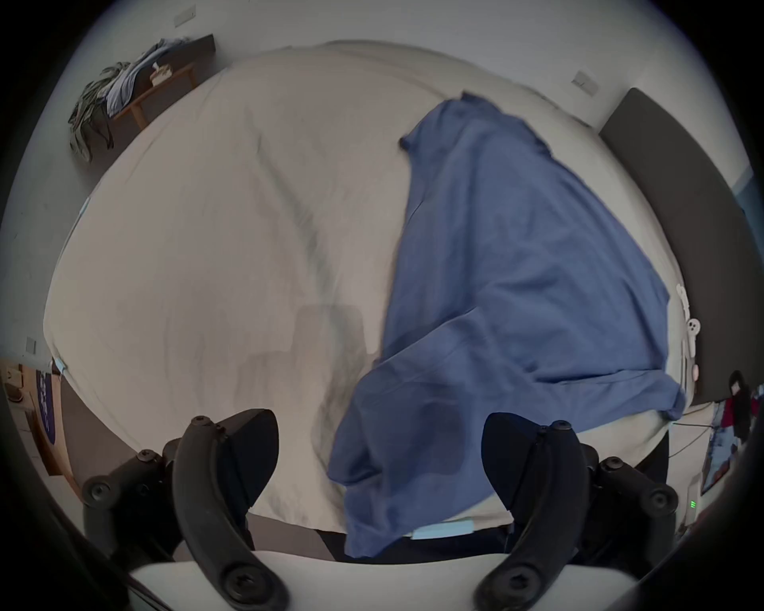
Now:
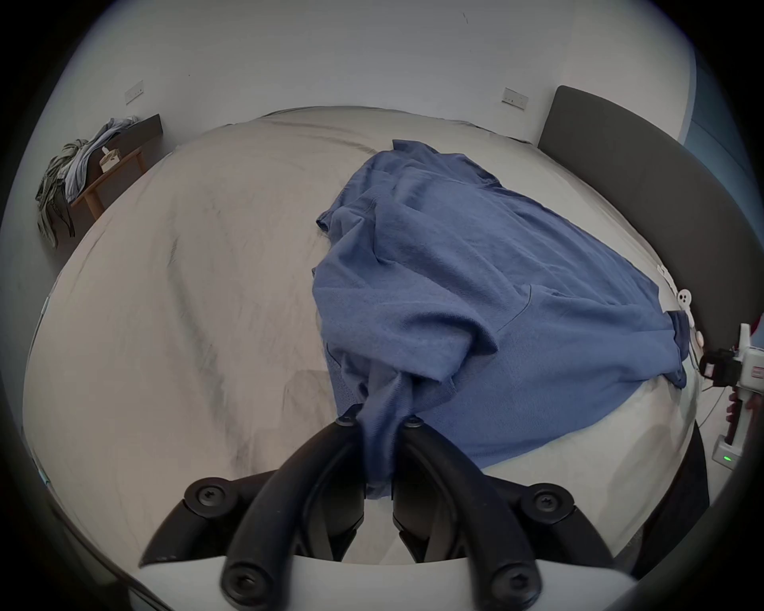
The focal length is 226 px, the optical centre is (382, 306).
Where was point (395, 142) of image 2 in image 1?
[464, 93]
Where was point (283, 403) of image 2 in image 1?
[368, 257]
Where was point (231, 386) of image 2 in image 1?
[324, 241]
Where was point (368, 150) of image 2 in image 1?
[438, 94]
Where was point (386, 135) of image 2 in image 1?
[455, 83]
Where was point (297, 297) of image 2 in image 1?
[383, 190]
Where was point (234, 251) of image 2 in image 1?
[324, 149]
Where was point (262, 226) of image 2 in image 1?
[349, 135]
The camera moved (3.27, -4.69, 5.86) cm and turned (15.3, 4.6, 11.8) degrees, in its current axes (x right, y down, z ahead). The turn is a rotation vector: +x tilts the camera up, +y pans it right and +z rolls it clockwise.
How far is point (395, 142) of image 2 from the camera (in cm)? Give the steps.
In image 1: (464, 93)
Lens distortion: too large to triangulate
Depth by eye ≈ 39.5 cm
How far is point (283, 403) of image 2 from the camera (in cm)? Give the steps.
In image 1: (368, 257)
Lens distortion: too large to triangulate
Depth by eye ≈ 12.4 cm
